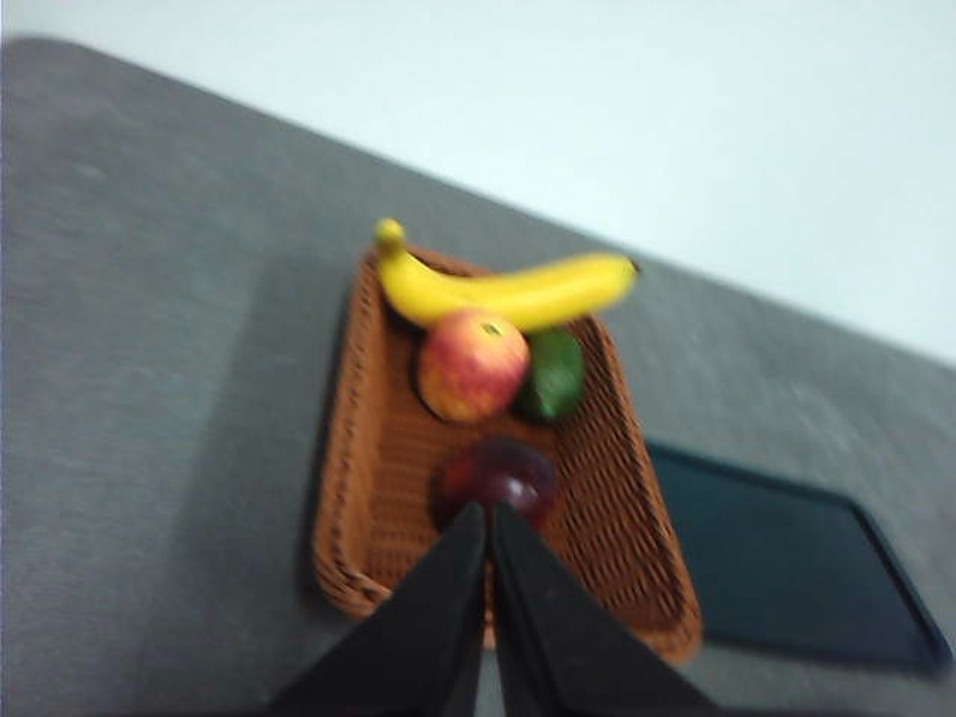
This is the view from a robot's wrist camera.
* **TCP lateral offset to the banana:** right: 4.1 centimeters
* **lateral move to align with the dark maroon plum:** right: 0.4 centimeters
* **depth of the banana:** 47.5 centimeters
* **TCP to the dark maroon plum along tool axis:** 20.6 centimeters
